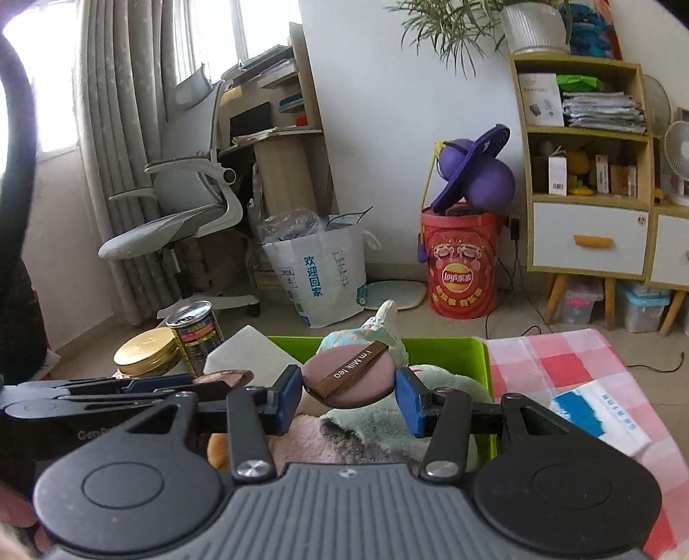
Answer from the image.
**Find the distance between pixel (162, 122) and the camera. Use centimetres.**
Approximately 136.4 centimetres.

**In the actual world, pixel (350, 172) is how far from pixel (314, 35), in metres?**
I'd say 0.667 metres.

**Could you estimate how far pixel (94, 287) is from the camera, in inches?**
Depth: 51.4 inches.

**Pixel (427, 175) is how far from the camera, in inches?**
43.6 inches.

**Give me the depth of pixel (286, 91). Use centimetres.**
Somewhere near 129.7 centimetres.

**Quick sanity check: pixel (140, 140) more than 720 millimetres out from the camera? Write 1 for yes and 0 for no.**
1

